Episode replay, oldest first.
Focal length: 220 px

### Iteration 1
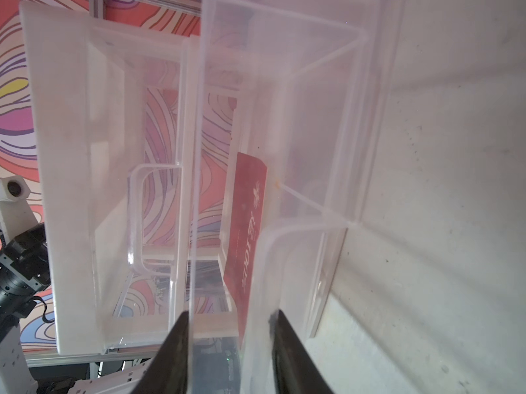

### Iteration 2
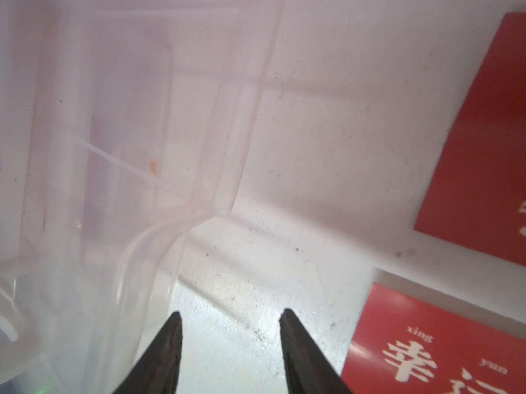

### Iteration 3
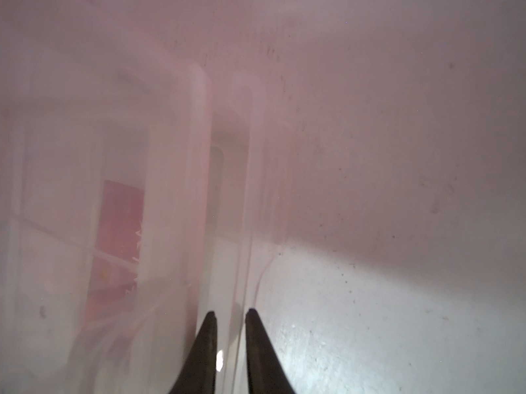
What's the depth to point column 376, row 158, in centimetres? Around 12.5 cm.
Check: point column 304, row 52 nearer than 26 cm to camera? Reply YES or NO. YES.
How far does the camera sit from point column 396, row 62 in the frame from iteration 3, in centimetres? Around 12.3 cm.
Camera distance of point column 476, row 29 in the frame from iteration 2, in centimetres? Around 11.7 cm.
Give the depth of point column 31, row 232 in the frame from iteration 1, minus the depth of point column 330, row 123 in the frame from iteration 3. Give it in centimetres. 12.0 cm.
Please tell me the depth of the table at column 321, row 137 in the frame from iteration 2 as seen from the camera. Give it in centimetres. Around 14.1 cm.
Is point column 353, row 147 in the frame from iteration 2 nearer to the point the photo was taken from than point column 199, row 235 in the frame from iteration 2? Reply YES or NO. YES.
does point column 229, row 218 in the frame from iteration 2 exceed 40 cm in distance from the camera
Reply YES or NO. NO.
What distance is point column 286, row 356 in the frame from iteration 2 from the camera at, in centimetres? Around 9.0 cm.
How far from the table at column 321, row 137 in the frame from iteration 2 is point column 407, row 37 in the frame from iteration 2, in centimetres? Around 6.0 cm.
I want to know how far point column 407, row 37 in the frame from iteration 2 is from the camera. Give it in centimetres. Around 12.5 cm.
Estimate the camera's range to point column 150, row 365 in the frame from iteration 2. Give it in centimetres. Around 6.2 cm.
